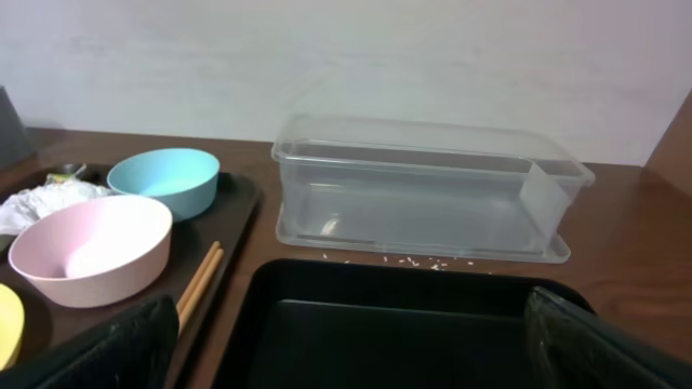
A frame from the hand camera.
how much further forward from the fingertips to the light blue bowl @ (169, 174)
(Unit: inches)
That'd be 13.6in.
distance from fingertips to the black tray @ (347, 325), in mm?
It measures 212mm.
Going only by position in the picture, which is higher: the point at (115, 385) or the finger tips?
In the picture, the finger tips appear higher than the point at (115, 385).
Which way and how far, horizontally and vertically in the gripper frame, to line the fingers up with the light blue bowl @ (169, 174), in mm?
Go 226mm to the left and 94mm down.
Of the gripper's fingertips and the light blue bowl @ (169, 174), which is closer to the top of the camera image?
The light blue bowl @ (169, 174) is closer to the top edge than the gripper's fingertips.
